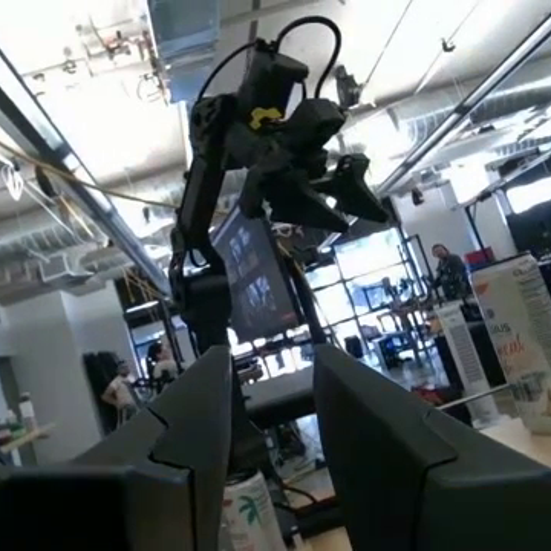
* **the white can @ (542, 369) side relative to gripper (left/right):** Right.
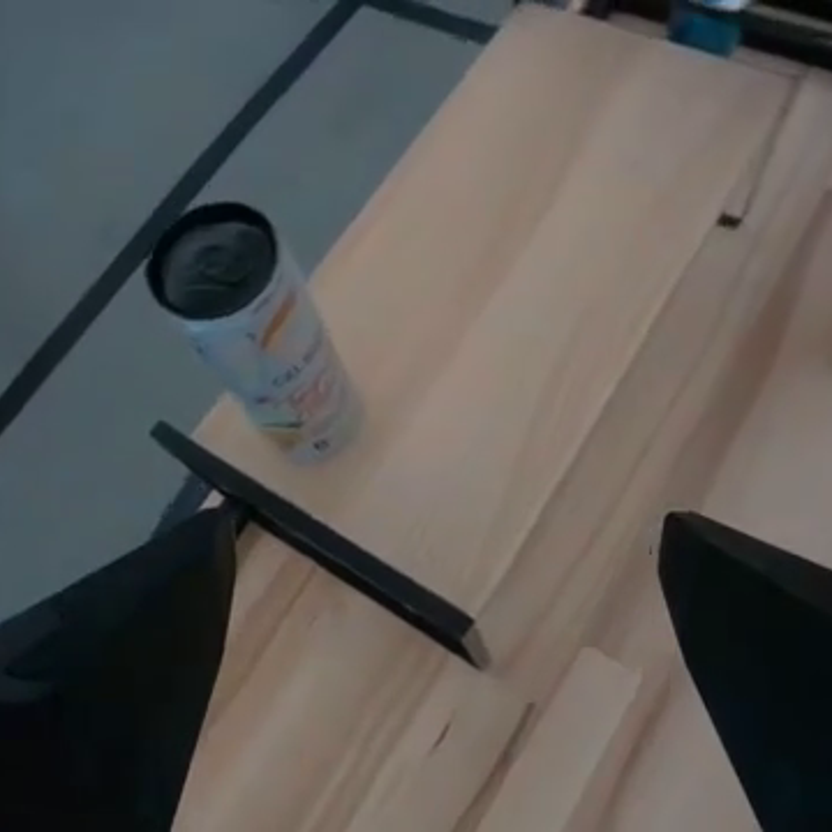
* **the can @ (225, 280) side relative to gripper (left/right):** Left.
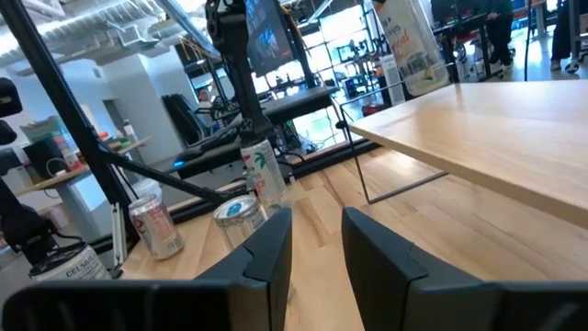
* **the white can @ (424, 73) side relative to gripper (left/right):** Right.
